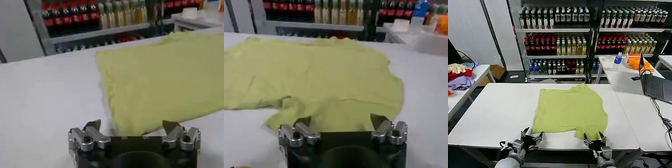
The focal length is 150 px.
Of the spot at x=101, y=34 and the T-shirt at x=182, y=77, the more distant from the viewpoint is the spot at x=101, y=34.
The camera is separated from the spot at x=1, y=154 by 23.8 centimeters.
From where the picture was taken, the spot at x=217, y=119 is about 22.6 centimeters away.
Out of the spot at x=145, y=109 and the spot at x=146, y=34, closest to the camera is the spot at x=145, y=109.
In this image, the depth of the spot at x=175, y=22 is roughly 120.7 centimeters.
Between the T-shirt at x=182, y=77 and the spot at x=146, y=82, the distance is 8.4 centimeters.
